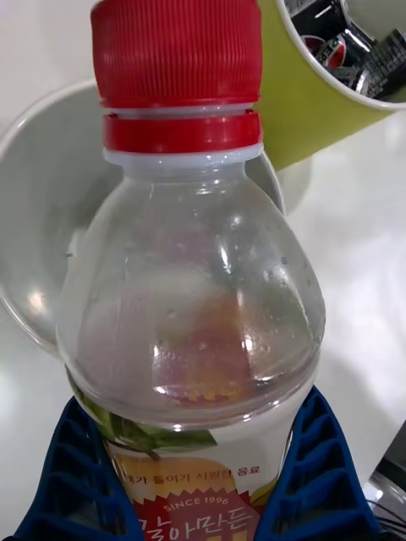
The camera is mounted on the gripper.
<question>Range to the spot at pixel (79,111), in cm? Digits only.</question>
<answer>23.5</answer>
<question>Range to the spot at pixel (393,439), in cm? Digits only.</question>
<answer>53.1</answer>
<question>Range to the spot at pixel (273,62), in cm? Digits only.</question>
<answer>30.2</answer>
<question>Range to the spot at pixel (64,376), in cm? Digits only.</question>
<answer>41.1</answer>
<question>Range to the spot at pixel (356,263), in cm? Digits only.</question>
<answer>53.5</answer>
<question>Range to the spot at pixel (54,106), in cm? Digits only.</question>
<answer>21.8</answer>
